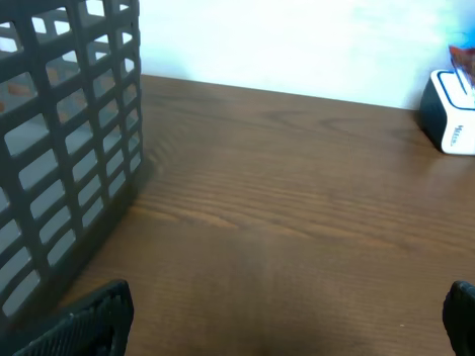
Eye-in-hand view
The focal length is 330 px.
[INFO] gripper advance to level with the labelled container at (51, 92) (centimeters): 11.1
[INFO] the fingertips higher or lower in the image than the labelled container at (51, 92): lower
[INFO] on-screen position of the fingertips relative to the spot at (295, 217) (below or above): below
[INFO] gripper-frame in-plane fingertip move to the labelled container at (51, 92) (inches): 5.0 left, 1.5 up
